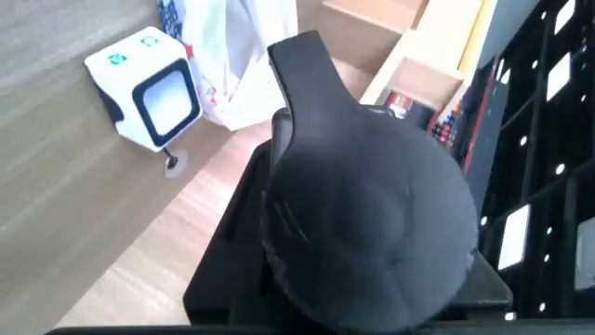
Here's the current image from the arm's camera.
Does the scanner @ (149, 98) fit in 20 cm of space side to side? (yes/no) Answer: yes
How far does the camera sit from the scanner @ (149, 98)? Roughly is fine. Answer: 34 cm
